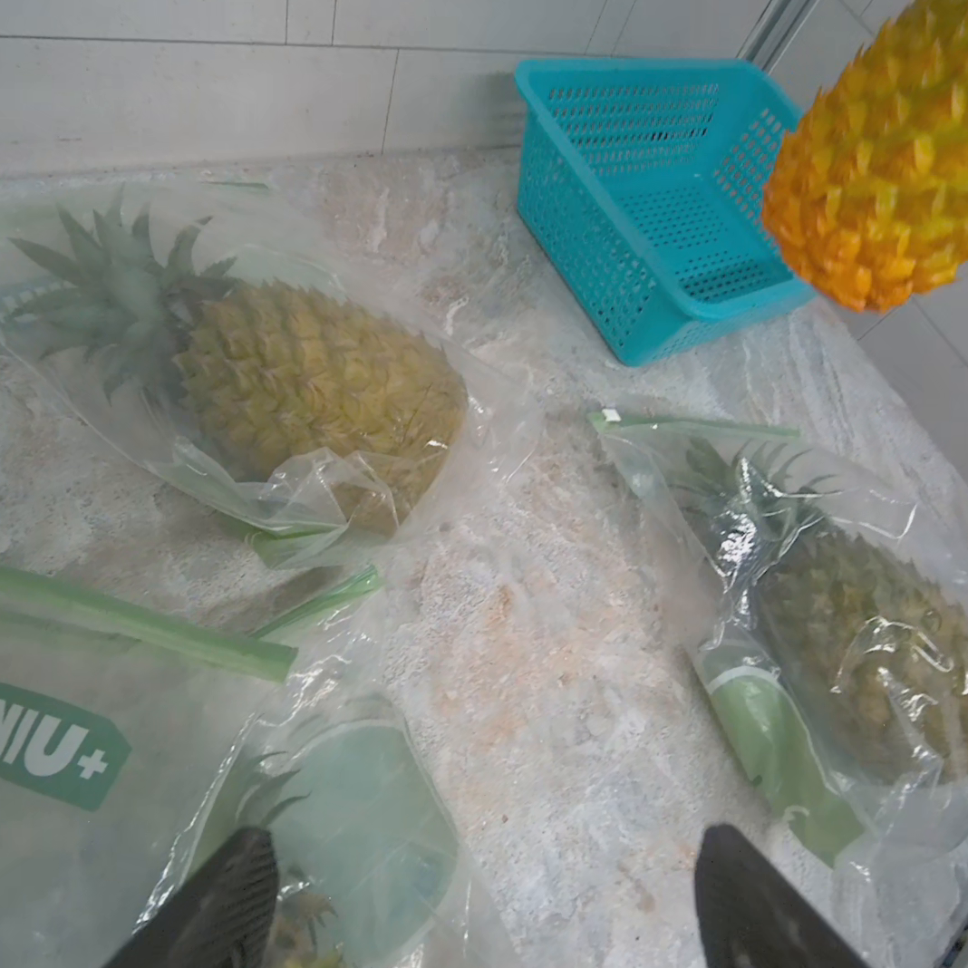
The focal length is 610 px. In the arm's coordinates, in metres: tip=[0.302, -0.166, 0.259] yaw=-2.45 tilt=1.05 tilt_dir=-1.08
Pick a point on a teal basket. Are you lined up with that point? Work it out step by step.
Teal basket: pixel (595, 211)
Where the gripper would land, going straight down: (326, 876)
Offset right in the picture ≈ 0.135 m
Offset up in the picture ≈ 0.405 m
Picture right, in the arm's axes = (cos(yaw), sin(yaw)) = (cos(-2.45), sin(-2.45)) = (-0.770, -0.638)
Picture up, in the arm's axes = (-sin(yaw), cos(yaw)) = (0.638, -0.770)
Move = offset right · picture right + offset up · picture up = 0.135 · (-0.770, -0.638) + 0.405 · (0.638, -0.770) = (0.154, -0.398) m
New position = tip + move = (0.302, -0.166) + (0.154, -0.398) = (0.456, -0.564) m
Distance to move = √(0.154² + (-0.398)²) = 0.427 m
Lined up (within 0.02 m)? 0.427 ≥ 0.02, so no
